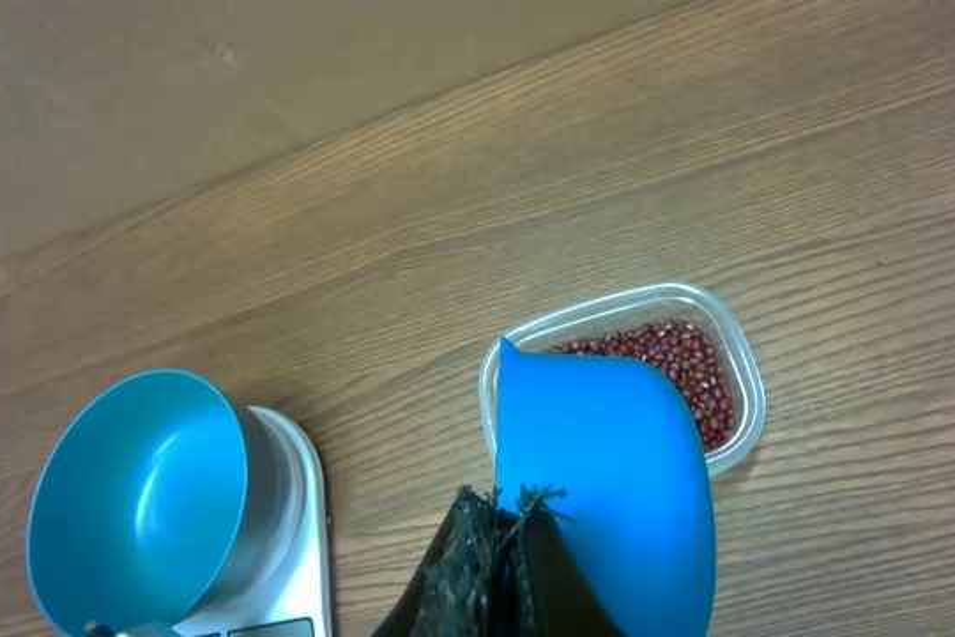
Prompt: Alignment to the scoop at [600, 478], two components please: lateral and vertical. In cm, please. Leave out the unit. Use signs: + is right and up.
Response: +1.3, +1.2

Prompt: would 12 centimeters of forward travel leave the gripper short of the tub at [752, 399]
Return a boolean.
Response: true

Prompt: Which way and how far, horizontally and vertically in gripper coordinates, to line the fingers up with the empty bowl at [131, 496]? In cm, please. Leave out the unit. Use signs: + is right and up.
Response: -28.7, -22.7

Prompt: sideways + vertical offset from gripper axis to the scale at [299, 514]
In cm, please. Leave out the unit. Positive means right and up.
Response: -15.5, -22.6

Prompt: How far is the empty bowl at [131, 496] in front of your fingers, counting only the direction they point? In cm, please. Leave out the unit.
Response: 25.6

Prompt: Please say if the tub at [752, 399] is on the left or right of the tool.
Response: right

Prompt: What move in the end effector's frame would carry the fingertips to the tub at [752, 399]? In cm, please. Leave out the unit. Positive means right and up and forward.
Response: +13.0, -10.2, +19.7

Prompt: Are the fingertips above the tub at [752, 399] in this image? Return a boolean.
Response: false

